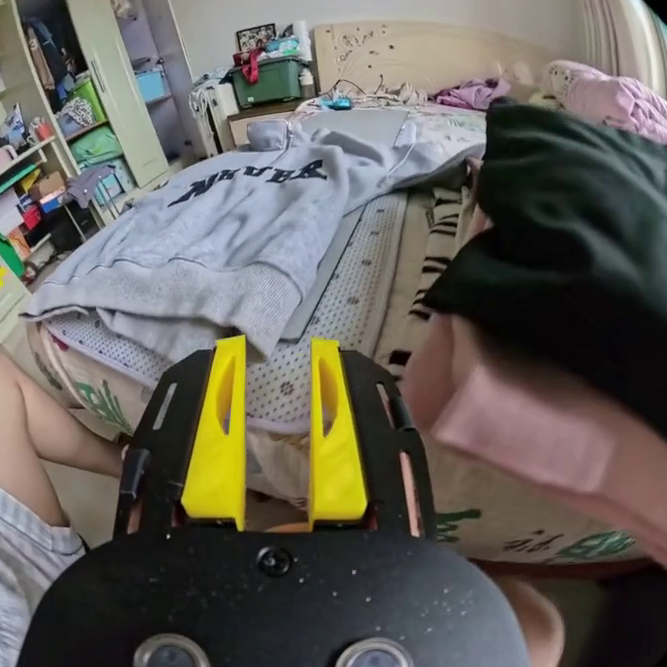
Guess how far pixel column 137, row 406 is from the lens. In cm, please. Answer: About 32.5 cm
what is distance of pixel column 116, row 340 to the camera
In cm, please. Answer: About 31.9 cm
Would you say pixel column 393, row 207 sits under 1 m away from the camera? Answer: Yes
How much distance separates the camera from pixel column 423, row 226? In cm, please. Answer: About 46.3 cm
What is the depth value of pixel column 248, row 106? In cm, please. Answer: About 209.7 cm
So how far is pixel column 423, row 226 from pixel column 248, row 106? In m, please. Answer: About 2.737 m
